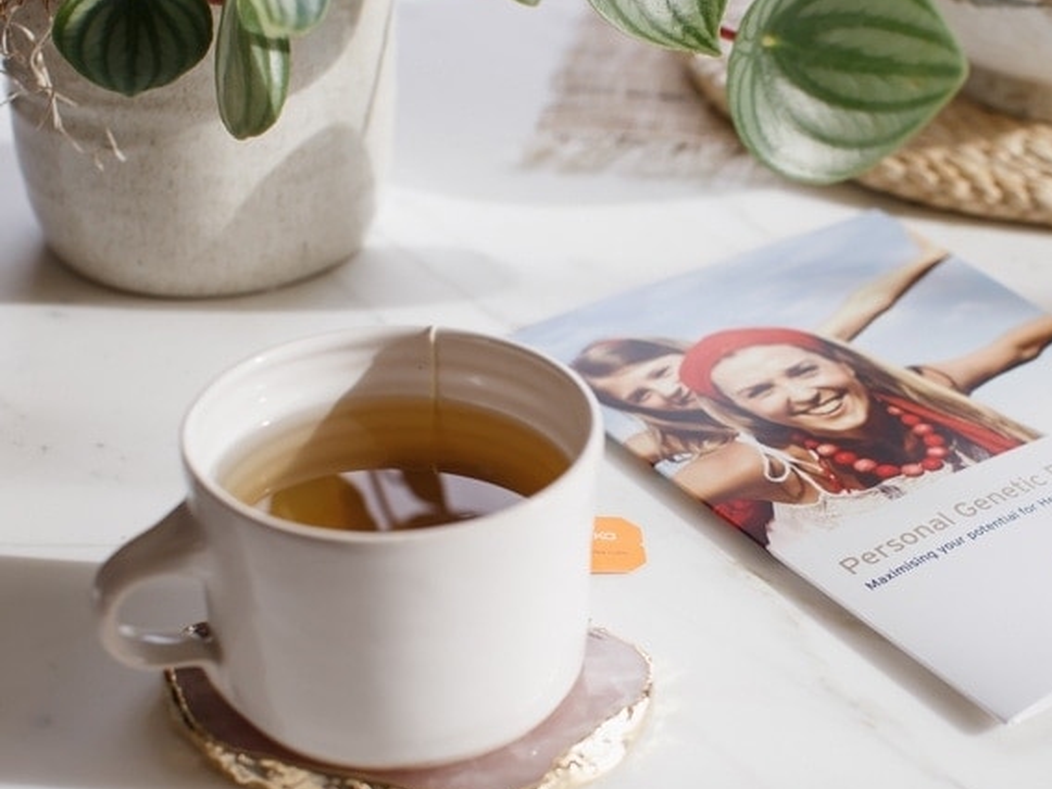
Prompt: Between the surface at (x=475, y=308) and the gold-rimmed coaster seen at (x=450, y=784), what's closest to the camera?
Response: the gold-rimmed coaster seen at (x=450, y=784)

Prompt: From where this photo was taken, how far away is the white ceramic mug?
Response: 53 cm

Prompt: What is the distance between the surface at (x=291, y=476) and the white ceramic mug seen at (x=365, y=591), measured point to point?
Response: 6 cm

